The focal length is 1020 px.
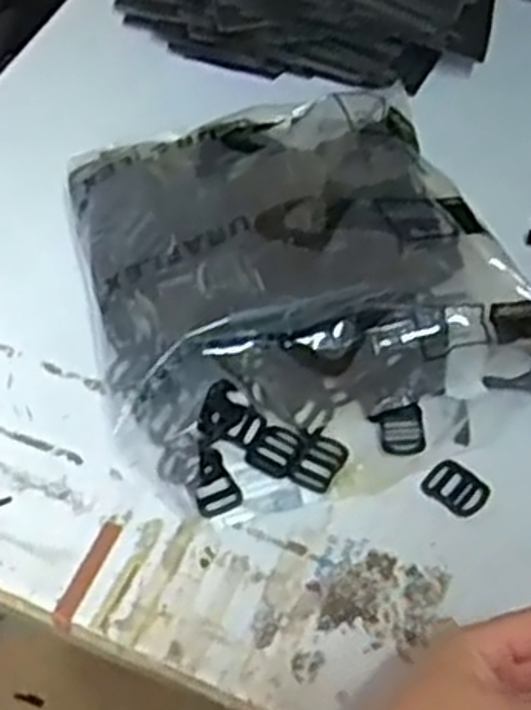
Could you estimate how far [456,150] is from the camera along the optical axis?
107.8 cm

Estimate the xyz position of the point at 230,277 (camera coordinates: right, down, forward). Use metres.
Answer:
(-0.022, -0.048, 0.641)

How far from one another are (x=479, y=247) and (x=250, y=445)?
195 millimetres

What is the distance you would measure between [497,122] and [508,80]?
0.209ft

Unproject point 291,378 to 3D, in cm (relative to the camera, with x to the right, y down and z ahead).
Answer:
(1.6, 1.4, 61.3)

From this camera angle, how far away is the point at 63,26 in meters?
0.816

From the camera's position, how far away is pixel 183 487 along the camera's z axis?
1.901 feet

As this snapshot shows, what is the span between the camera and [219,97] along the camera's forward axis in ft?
2.782

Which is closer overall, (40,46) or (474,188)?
(40,46)

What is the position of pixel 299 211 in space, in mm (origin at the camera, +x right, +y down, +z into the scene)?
(21, -89, 640)

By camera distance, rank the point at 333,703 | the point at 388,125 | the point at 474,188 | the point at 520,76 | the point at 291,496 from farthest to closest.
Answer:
the point at 474,188 > the point at 520,76 > the point at 388,125 > the point at 291,496 > the point at 333,703

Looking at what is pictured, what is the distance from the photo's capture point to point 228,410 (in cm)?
61.0

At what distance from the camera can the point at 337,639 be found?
539 millimetres

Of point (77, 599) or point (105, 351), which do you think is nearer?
point (77, 599)

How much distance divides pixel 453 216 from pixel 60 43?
1.184ft

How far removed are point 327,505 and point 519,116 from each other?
21.81 inches

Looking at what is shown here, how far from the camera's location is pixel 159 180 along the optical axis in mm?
664

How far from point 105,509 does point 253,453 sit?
92 millimetres

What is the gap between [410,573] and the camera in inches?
22.06

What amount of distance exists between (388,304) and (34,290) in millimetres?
236

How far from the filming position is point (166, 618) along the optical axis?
0.541 meters

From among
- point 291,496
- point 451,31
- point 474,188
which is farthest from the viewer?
point 474,188
